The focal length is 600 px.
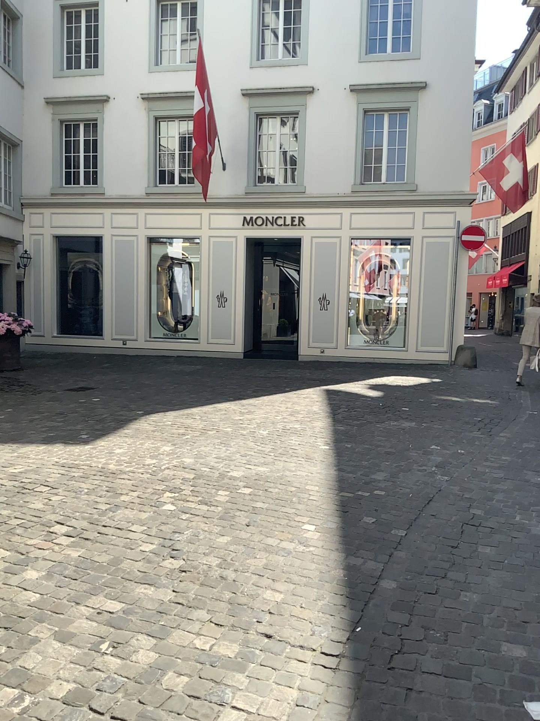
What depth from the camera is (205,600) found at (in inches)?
110

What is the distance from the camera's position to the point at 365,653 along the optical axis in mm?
2439

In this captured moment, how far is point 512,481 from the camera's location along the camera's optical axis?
4734 mm

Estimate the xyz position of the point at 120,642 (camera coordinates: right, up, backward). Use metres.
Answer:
(-0.61, -1.16, -2.45)

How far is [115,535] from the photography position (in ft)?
11.4

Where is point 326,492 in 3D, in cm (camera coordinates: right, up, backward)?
(40, -97, -432)

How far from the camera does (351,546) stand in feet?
11.3

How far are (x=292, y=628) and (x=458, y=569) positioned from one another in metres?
1.09

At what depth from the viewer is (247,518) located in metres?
3.79

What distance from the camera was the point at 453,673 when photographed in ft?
7.59

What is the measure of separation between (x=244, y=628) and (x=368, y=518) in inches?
59.1

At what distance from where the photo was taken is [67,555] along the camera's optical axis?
319 centimetres

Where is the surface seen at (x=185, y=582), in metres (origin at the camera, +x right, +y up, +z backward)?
(-0.42, -1.10, -2.95)

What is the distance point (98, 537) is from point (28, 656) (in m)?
1.08

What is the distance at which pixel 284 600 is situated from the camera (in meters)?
2.83
